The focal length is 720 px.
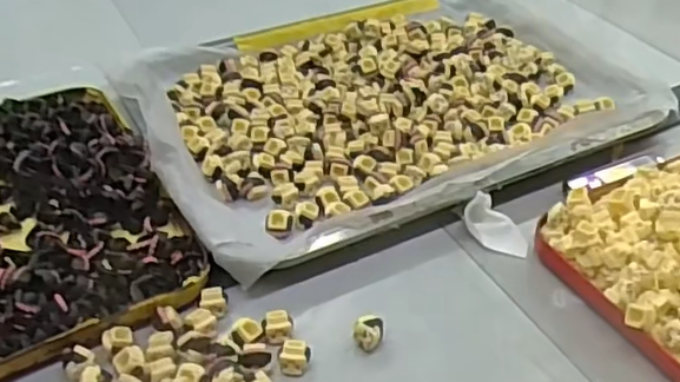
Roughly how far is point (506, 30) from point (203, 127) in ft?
0.935

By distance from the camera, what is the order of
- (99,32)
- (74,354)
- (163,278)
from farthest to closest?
(99,32) → (163,278) → (74,354)

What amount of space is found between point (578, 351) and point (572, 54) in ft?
0.980

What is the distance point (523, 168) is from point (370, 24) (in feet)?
0.720

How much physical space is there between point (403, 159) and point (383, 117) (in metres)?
0.036

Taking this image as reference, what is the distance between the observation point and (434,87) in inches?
21.09

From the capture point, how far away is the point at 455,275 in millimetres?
413

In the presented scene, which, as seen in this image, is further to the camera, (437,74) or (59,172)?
(437,74)

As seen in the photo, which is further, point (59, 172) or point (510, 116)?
point (510, 116)

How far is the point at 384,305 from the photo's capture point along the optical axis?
0.395m

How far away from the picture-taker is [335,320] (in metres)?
0.388

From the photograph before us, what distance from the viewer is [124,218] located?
436 millimetres

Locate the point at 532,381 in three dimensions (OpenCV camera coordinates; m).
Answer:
(0.097, 0.096, 0.355)

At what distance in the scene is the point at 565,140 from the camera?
0.482 meters

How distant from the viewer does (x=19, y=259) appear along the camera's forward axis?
15.83 inches

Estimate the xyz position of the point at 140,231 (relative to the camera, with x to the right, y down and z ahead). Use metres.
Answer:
(-0.119, 0.024, 0.435)

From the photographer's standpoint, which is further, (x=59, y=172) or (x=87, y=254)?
(x=59, y=172)

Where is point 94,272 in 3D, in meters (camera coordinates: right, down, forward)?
(-0.134, 0.045, 0.398)

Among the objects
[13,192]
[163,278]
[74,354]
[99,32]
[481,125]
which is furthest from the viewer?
[99,32]

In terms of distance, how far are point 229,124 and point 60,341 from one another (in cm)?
20.5

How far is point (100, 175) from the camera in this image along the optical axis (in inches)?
17.79

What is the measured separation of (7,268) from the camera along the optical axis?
0.397 meters

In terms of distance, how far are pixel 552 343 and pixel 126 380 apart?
21.5cm
